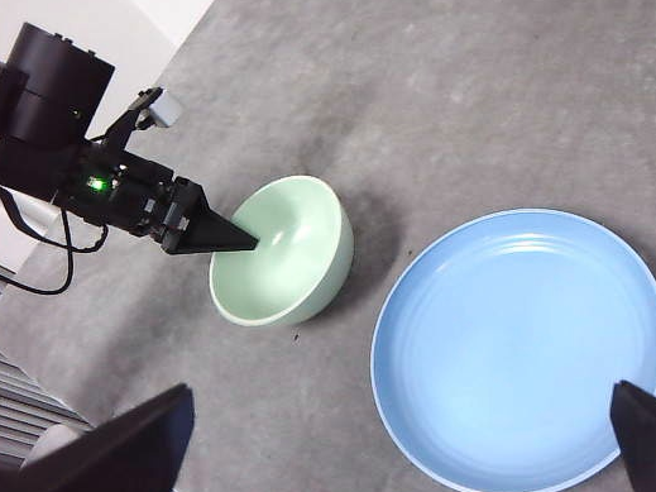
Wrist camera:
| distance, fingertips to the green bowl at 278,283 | 40.2 centimeters |
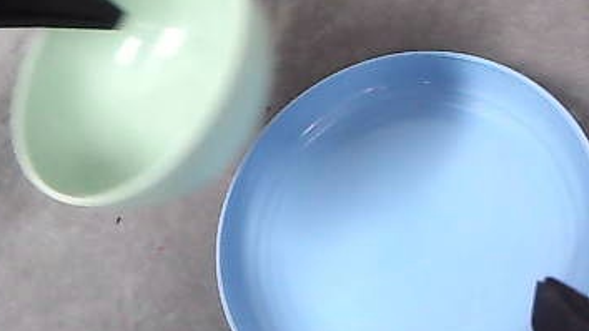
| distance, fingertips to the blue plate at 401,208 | 28.7 centimeters |
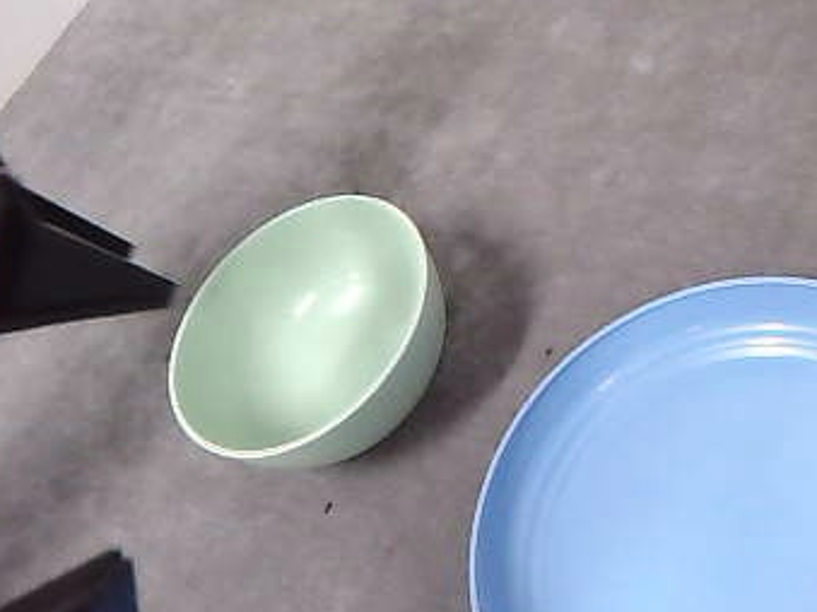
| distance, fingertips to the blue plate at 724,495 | 29.6 centimeters |
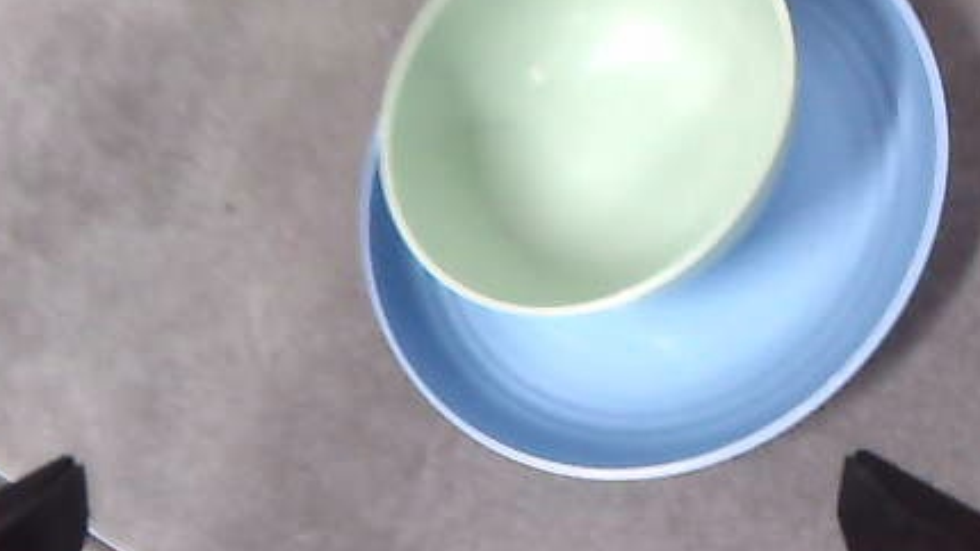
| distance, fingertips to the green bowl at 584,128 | 26.1 centimeters |
